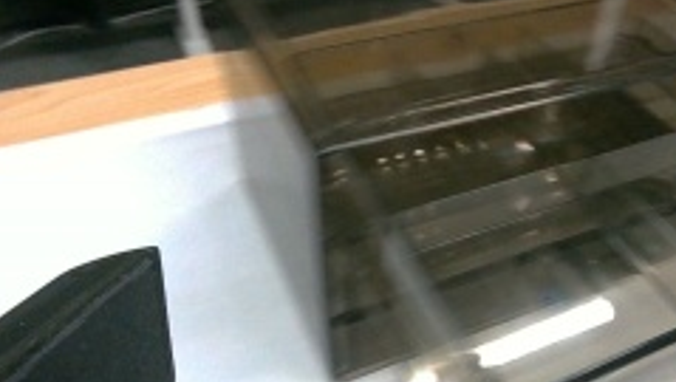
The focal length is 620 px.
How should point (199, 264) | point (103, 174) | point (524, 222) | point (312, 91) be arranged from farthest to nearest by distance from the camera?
point (103, 174)
point (199, 264)
point (524, 222)
point (312, 91)

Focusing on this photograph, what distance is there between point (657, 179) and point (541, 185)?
57 mm

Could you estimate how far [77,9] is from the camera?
156.4 centimetres

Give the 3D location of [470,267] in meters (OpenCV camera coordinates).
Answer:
(0.046, 0.027, 0.209)

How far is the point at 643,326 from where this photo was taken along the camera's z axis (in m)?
0.233

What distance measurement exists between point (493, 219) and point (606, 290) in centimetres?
8.8

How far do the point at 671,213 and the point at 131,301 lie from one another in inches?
8.89

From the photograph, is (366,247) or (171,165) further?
(171,165)

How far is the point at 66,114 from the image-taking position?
0.397m

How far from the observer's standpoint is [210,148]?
33.7 cm

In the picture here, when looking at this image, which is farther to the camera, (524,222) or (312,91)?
(524,222)

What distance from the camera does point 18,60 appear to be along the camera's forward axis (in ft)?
5.653

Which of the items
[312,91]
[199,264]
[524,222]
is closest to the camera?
[312,91]

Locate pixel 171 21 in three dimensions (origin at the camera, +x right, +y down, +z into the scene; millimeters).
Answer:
(-464, -476, 1865)

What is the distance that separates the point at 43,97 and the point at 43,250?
0.537ft

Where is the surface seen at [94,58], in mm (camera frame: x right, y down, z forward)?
(-625, -341, 1727)

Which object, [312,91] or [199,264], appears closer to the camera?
[312,91]

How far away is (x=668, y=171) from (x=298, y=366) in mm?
157

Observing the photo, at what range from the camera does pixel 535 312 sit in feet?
0.793

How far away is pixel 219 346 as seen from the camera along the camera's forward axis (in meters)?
0.239

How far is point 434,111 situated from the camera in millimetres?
171

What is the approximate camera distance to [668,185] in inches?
8.83

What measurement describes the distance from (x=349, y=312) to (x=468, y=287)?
0.045 metres
